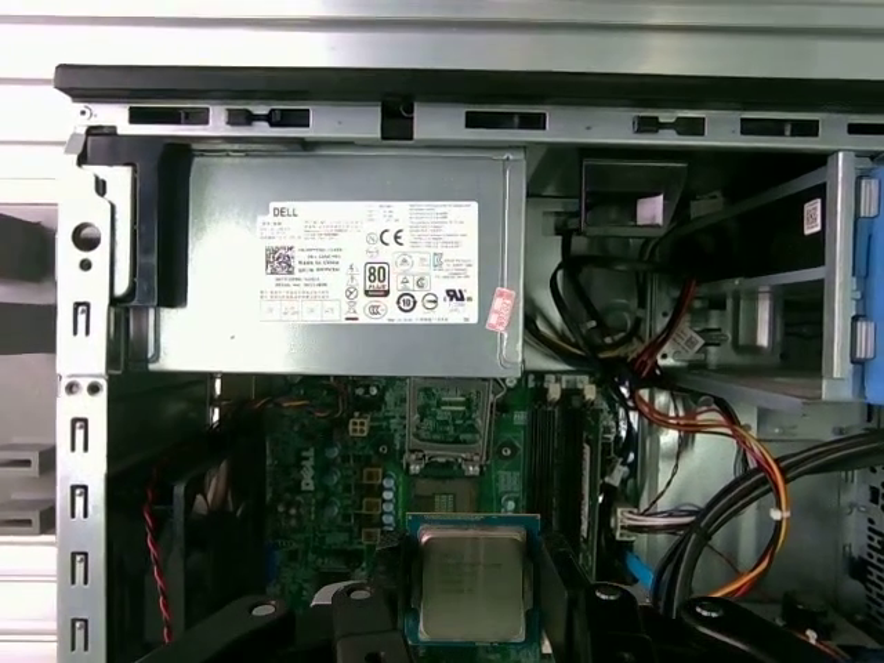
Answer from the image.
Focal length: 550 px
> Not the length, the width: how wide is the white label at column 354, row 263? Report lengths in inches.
1.6 in wide.
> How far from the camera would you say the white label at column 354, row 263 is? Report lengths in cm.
19.1 cm or so.
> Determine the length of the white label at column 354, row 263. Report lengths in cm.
close to 7.4 cm
